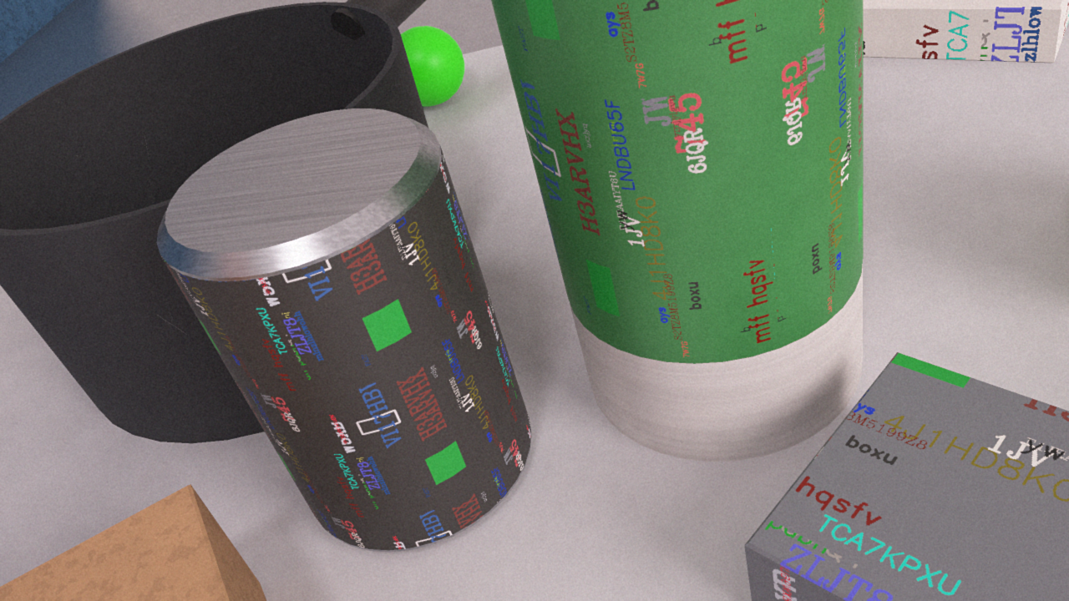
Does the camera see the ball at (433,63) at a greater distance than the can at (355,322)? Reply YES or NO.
YES.
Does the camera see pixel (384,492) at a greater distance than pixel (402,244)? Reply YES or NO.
YES.
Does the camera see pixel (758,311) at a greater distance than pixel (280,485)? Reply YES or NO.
NO.
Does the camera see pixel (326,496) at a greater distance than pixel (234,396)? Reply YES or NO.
NO.
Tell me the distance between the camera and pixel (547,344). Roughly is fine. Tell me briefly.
Pixel (547,344) is at a depth of 32 cm.
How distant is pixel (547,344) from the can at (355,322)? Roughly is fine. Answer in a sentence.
In the real scene, the can at (355,322) and pixel (547,344) are separated by 12 cm, point to point.
